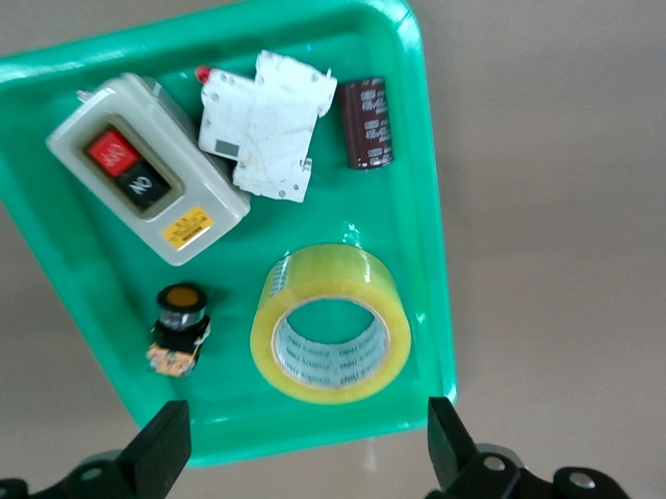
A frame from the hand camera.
Tell which is farther away: the small push button at pixel (x=179, y=327) or the grey switch box at pixel (x=145, y=192). -> the small push button
Is the dark capacitor at pixel (x=367, y=123) or is the surface at (x=250, y=320) the farther one from the camera? -> the surface at (x=250, y=320)
Please tell me the depth of the tape at pixel (x=330, y=325) as seen from the camera. [centimeters] -> 33.1 cm
What's the depth to the surface at (x=313, y=64) (centimeters)? -> 24.2 cm
How far back from the lens is the white breaker at pixel (x=265, y=140) (centimeters)? -> 22.8 cm
Estimate depth: the surface at (x=26, y=213). [centimeters] -> 24.7 cm
Please verify whether the lens is less than 17 cm from the surface at (x=518, y=299). -> no
